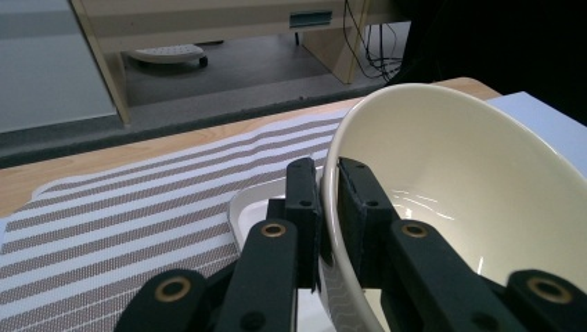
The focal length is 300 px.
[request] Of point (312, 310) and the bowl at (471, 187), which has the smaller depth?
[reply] The bowl at (471, 187).
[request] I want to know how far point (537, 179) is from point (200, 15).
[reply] 1.312 m.
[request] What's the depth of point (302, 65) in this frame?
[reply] 1.830 m.
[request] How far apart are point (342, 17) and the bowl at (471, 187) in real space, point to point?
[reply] 1.473 m.
